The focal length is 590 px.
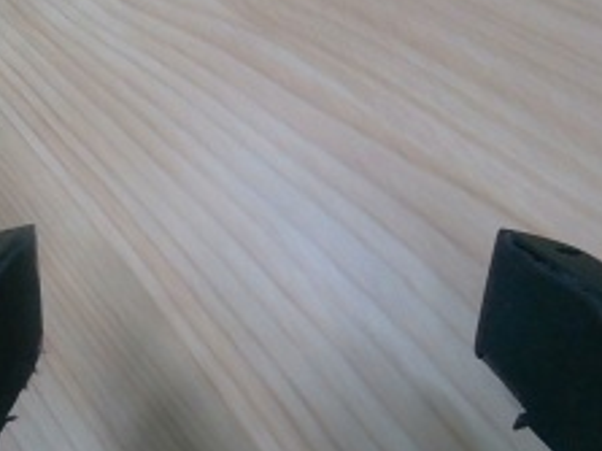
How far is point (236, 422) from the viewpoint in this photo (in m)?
0.12

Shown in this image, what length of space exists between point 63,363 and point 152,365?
0.067ft

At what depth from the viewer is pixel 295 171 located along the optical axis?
154 mm

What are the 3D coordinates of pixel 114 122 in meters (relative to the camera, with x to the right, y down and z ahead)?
(-0.054, -0.030, 0.164)

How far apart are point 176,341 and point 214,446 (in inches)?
0.96

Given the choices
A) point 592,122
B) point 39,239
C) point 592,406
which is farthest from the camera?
point 592,122

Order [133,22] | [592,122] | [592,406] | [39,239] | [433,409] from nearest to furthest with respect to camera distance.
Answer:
[592,406]
[433,409]
[39,239]
[592,122]
[133,22]

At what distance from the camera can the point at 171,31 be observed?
18.7cm

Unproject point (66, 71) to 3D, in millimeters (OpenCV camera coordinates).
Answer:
(-74, -49, 176)

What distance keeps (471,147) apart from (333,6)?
0.226ft

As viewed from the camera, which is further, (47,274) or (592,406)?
(47,274)

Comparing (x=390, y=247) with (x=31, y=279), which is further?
(x=390, y=247)

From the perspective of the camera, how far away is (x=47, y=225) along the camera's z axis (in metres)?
0.14

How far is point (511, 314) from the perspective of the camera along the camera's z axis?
0.309ft

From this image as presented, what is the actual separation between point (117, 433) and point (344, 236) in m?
0.07

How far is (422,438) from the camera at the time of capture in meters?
0.12

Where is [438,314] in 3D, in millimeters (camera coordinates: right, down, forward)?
(29, 19, 132)

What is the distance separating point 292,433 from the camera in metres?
0.12

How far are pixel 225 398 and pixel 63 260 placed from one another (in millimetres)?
54

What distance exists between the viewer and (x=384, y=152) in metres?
0.16

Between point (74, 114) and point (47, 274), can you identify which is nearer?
point (47, 274)

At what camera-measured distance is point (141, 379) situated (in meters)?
0.12

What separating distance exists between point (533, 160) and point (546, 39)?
4.7cm
